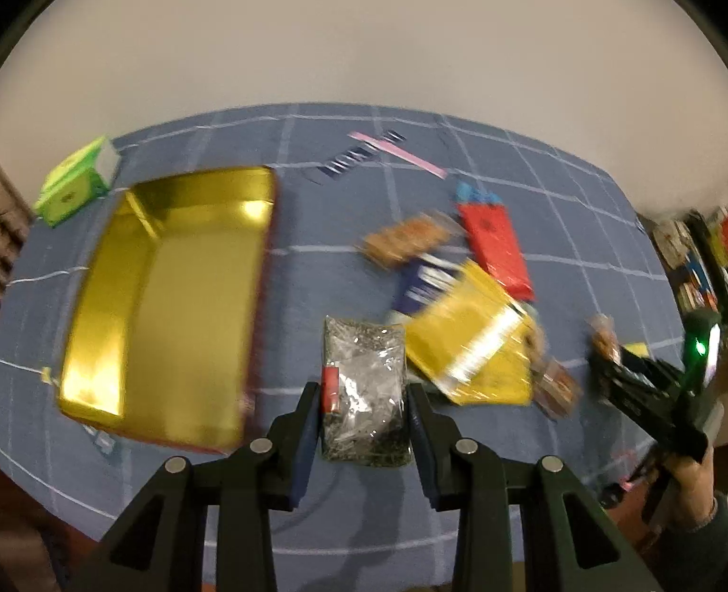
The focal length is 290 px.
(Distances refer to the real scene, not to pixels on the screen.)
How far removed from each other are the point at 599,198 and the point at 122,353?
732mm

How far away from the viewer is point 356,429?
103 millimetres

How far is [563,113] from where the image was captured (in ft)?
1.239

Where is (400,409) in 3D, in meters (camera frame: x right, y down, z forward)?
(0.014, 0.044, 0.108)

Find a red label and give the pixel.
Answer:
(330, 390)

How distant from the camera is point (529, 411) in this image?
0.686ft

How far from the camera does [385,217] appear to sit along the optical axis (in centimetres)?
28.5

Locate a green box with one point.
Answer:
[78, 179]

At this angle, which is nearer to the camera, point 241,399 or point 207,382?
point 241,399

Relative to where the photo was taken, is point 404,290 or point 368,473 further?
point 404,290

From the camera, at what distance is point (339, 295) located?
240 millimetres

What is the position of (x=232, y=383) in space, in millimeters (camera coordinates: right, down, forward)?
(-99, 65, 195)

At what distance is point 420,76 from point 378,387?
46.1 centimetres

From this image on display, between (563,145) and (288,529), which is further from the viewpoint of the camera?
(563,145)

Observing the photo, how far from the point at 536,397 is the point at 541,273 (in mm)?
143

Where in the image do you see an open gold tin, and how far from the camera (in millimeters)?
(169,306), 215 millimeters

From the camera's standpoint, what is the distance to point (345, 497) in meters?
0.167

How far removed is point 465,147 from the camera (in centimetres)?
37.2

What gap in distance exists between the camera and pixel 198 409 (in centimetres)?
18.3

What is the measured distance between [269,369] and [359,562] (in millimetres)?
161
